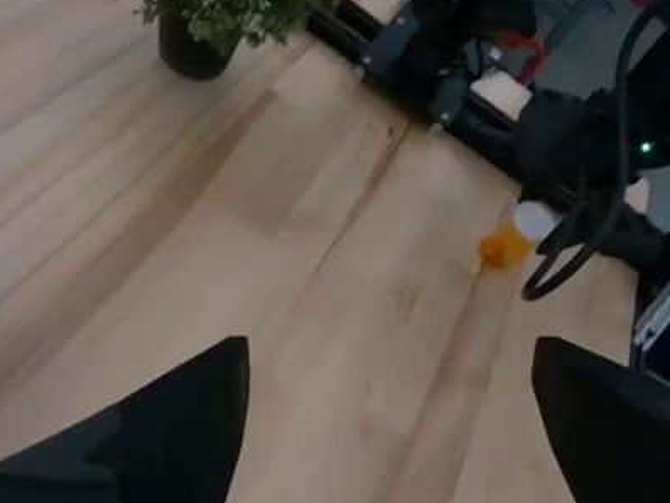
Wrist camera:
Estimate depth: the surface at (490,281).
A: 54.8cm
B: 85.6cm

A: 54.8cm

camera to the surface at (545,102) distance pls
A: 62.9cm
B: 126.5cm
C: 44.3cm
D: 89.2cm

C: 44.3cm

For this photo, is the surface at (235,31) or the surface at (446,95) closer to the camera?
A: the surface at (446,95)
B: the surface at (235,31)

B: the surface at (235,31)

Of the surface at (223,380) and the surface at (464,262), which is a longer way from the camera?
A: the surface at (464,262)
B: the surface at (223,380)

A: the surface at (464,262)

